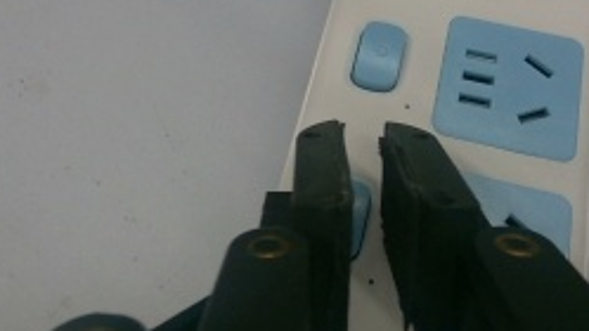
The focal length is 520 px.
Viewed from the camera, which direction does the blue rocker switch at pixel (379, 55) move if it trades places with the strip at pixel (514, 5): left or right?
right
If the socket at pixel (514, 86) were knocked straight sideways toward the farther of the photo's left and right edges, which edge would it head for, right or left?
left
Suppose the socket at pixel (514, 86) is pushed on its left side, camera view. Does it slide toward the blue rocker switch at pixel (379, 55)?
no
